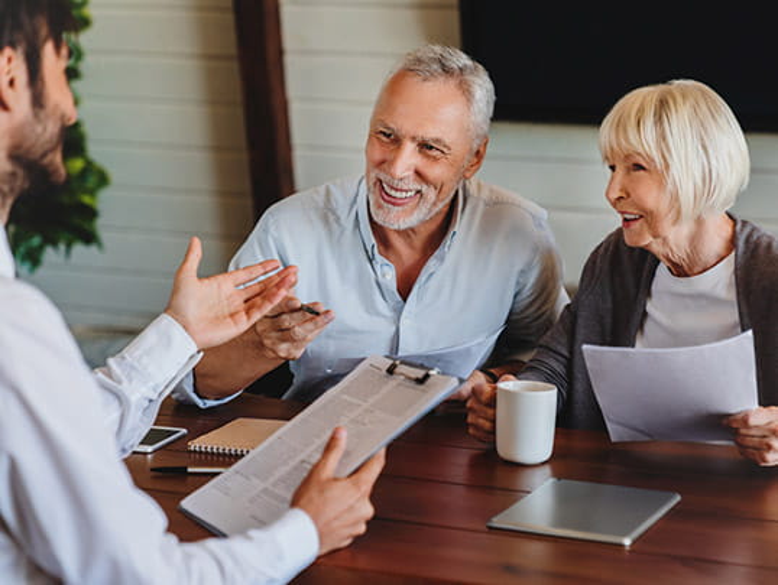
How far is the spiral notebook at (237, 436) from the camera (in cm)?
172.9
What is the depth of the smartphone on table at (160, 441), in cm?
175.0
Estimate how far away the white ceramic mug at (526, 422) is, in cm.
160.3
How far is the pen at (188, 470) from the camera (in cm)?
161.3
